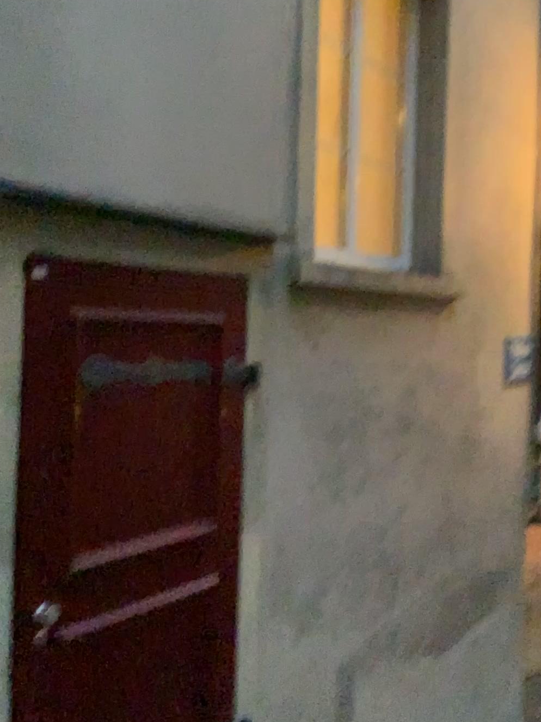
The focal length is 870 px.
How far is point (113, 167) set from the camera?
8.62ft

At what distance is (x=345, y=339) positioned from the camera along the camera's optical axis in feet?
12.8

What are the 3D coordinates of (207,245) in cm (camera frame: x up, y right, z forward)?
(40, -22, 299)

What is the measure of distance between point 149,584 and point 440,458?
2.07m

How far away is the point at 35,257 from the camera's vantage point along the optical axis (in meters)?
2.43

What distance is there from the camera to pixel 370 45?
440 centimetres

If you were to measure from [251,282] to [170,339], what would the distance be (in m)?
0.57

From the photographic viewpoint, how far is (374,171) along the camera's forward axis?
4.53 m

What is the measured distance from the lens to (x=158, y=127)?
2.78 metres

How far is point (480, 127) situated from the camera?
457cm

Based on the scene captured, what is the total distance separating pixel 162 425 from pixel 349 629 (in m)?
1.75

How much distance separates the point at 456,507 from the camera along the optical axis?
462 cm

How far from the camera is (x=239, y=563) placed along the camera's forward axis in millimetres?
3349

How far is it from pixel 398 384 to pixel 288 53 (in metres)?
1.67

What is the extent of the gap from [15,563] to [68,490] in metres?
0.26

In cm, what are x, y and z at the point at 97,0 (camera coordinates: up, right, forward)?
(108, -52, 255)

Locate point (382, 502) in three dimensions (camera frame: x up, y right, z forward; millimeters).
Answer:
(-664, 528, 4127)

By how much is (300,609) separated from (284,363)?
1.06m
